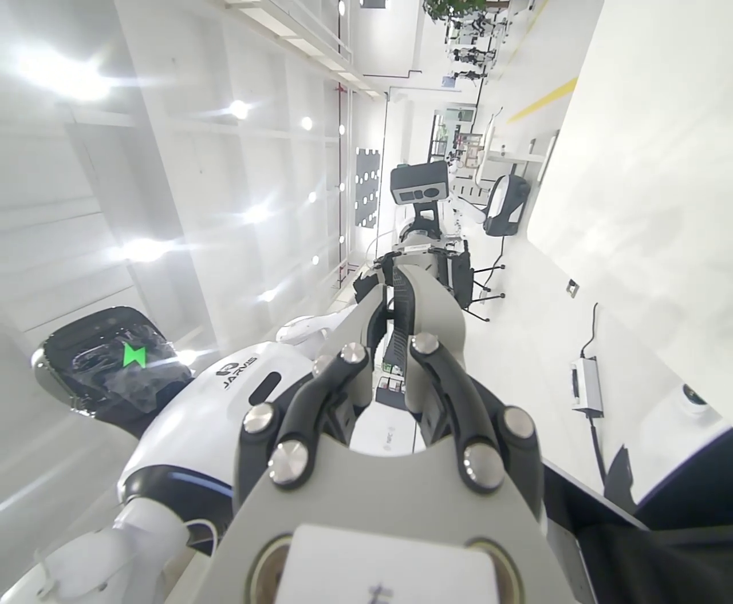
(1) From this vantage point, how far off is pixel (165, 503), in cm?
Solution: The camera is 33.7 centimeters from pixel (165, 503).
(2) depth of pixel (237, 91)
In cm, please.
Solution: 512.5 centimeters from the camera.
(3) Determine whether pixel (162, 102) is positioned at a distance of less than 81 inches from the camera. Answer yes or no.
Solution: no
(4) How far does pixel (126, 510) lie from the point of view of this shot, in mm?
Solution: The camera is 330 millimeters from pixel (126, 510).
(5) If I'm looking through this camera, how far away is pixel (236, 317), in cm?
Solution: Depth: 586.2 centimeters.
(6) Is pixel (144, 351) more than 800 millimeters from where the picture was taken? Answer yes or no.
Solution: no
